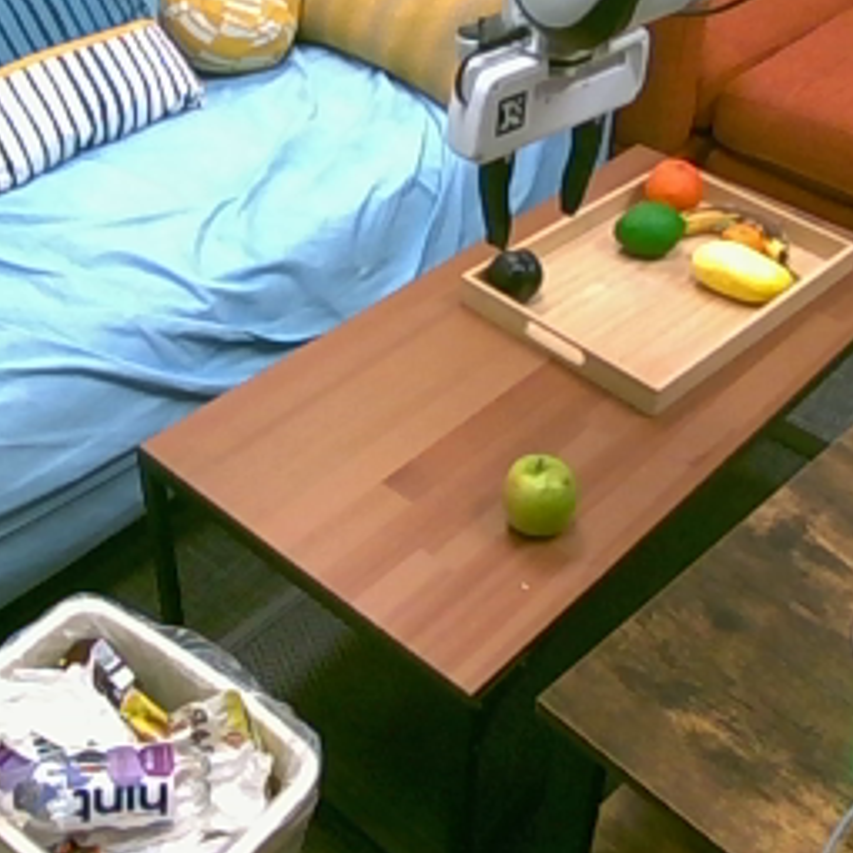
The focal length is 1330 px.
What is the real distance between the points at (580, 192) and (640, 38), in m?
0.142
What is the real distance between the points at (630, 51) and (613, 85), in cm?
3.0
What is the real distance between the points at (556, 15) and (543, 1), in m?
0.012
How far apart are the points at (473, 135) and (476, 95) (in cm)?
3.1
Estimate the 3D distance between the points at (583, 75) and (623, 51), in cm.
4.8
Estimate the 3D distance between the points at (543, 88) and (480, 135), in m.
0.073
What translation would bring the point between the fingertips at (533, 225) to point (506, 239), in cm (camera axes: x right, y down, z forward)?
-2.6, 1.3, -3.8
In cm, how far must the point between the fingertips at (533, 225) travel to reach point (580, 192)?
5.0
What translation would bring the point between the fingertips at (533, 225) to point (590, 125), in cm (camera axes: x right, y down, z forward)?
4.5, -8.2, -2.9
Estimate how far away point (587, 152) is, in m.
1.128
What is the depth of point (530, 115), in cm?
104.2
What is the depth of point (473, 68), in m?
0.994
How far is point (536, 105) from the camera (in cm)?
104.2
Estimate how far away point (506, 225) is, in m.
1.097
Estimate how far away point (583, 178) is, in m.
1.142
